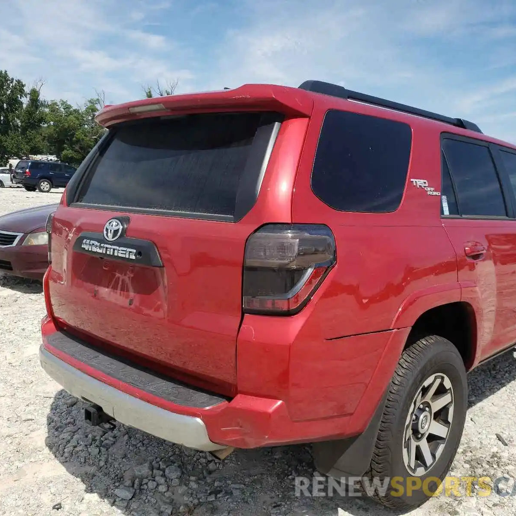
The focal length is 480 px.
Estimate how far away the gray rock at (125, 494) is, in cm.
248.0
